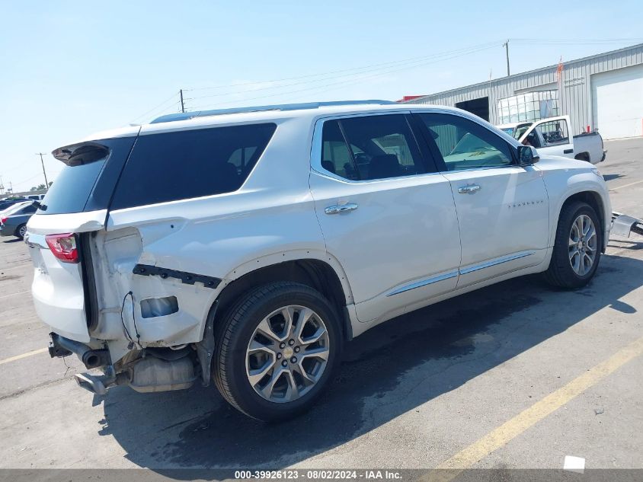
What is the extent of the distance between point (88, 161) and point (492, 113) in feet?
122

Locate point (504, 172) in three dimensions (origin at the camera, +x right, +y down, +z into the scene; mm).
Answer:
(1637, -613, 4518)

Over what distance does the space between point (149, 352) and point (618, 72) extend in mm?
35960

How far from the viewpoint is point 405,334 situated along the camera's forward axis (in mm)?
4632

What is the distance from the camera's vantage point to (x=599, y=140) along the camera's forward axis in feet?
47.6

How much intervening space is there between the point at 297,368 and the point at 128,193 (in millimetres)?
1544

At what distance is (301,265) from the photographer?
358cm

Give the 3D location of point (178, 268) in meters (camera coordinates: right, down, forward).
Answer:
(-0.82, 0.16, 2.90)

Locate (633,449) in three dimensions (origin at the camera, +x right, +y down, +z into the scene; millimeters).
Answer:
(1659, 1110, 2688)

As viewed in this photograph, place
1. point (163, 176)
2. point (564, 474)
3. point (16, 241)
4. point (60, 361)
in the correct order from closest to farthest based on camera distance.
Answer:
point (564, 474) → point (163, 176) → point (60, 361) → point (16, 241)

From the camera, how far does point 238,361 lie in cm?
308

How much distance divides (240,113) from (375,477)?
249 cm

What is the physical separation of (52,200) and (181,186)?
924 millimetres

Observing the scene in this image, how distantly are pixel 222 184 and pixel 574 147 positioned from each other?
13.1 meters

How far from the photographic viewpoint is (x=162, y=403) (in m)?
3.92

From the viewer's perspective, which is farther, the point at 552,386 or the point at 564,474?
the point at 552,386

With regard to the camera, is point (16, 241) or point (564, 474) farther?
point (16, 241)

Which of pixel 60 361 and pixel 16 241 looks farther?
pixel 16 241

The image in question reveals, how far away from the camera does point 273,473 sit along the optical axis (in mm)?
2848

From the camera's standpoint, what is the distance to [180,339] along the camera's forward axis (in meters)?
2.98

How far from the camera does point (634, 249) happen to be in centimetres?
660

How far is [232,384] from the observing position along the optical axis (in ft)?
10.1

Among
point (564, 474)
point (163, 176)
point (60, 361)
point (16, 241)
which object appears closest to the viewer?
point (564, 474)
